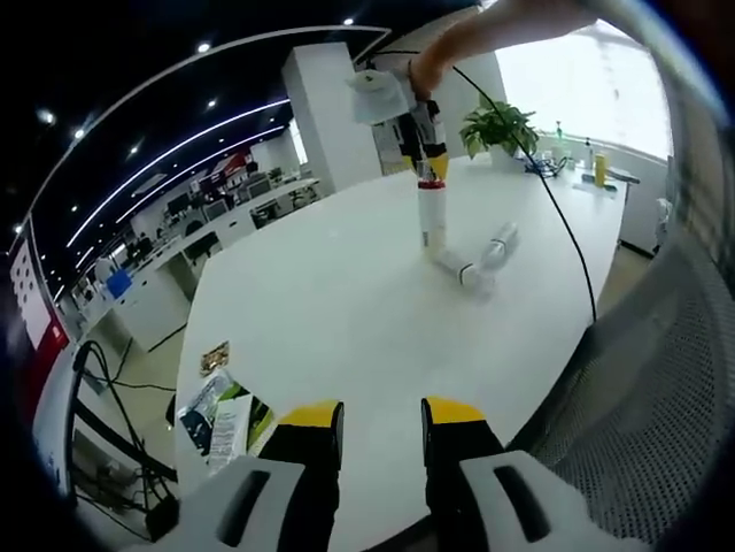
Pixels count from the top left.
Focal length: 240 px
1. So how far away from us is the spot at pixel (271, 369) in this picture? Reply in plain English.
The estimated depth of the spot at pixel (271, 369) from the camera is 28.1 centimeters.
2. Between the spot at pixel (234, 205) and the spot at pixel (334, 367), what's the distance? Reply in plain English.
The real-world distance between the spot at pixel (234, 205) and the spot at pixel (334, 367) is approximately 471.0 centimeters.
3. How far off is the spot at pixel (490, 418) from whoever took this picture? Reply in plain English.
The camera is separated from the spot at pixel (490, 418) by 17.4 centimeters.
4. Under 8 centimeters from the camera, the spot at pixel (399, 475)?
no
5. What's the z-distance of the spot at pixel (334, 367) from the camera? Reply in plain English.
The spot at pixel (334, 367) has a depth from the camera of 26.6 centimeters.
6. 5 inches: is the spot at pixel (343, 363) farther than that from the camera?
yes
